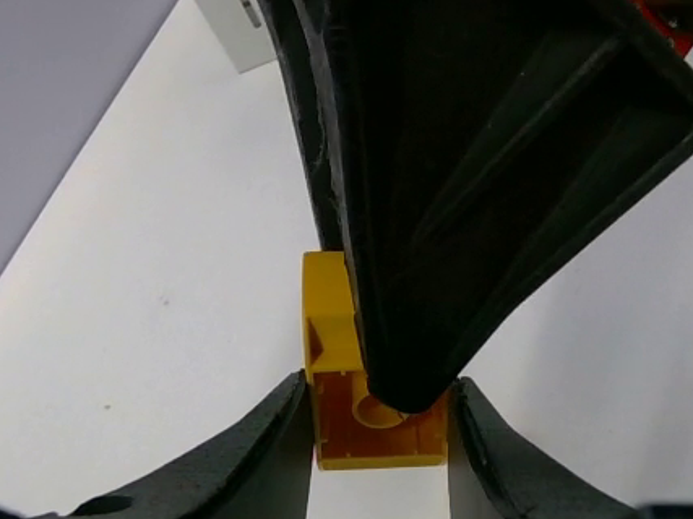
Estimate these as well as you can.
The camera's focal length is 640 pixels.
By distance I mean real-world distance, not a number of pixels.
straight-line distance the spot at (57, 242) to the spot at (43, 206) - 4.1 cm
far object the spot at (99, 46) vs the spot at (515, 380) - The spot at (99, 46)
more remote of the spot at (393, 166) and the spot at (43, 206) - The spot at (43, 206)
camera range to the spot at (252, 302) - 44.7 cm
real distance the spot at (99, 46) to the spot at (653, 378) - 48.7 cm
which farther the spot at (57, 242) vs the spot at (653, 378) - The spot at (57, 242)
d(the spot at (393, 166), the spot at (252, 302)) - 35.4 cm
